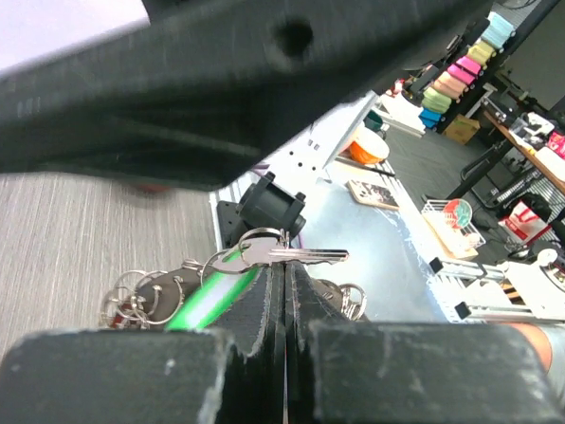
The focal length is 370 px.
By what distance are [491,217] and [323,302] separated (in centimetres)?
420.2

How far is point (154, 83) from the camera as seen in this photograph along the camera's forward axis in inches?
2.76

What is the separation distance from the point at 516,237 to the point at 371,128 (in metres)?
3.199

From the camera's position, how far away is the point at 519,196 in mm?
3671

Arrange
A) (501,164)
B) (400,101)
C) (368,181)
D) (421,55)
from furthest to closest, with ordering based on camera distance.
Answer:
1. (501,164)
2. (400,101)
3. (368,181)
4. (421,55)

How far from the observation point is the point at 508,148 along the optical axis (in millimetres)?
3122

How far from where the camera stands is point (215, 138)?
0.331 ft

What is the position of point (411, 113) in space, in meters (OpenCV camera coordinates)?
(0.498, -0.379, 1.423)

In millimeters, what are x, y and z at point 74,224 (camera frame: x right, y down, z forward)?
(-266, 16, 479)

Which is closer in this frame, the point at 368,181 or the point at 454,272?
the point at 454,272

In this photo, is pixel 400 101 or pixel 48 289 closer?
pixel 48 289

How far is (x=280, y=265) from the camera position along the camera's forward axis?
13.3 cm

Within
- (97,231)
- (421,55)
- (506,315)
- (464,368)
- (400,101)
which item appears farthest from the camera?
(400,101)

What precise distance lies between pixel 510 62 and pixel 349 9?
5.175m

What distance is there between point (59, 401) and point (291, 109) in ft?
0.264

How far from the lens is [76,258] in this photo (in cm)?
44.7

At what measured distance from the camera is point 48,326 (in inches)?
15.01

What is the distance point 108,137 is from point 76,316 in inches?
15.26

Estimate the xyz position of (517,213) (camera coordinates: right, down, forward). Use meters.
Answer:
(2.307, 0.018, 3.572)

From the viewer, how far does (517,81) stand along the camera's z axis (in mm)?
4140

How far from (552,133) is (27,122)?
3393 millimetres

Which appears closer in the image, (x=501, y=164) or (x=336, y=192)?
(x=336, y=192)

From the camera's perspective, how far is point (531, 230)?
3.395 metres
